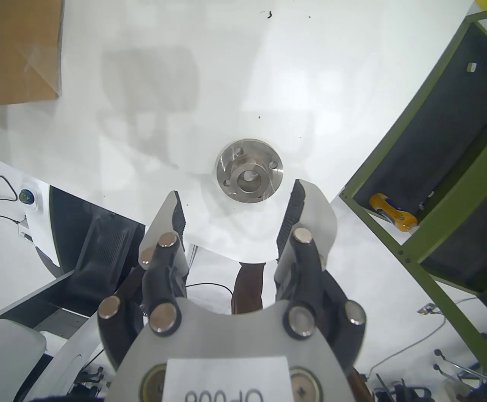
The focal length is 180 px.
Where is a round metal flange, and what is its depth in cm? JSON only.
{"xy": [249, 168], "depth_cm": 13.9}
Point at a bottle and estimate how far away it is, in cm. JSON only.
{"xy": [405, 221], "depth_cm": 56.0}
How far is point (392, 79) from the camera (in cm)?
11.7
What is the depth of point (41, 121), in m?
0.157
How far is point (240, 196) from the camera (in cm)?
15.5
